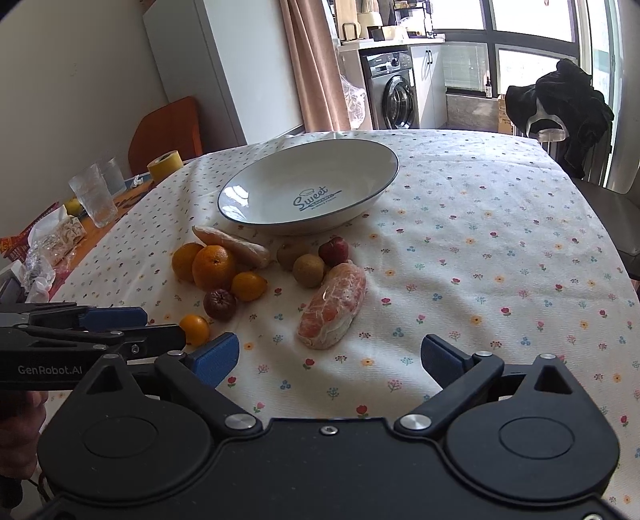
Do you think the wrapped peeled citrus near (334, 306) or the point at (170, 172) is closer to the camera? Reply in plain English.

The wrapped peeled citrus near (334, 306) is closest.

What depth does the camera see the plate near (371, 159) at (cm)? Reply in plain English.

Roughly 34.4 centimeters.

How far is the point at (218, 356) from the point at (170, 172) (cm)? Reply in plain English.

I'd say 59.8 centimeters.

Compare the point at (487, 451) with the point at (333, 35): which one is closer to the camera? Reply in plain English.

Closer: the point at (487, 451)

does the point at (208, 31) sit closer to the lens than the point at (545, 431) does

Nope

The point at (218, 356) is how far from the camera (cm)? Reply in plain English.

Roughly 10.8 centimeters.

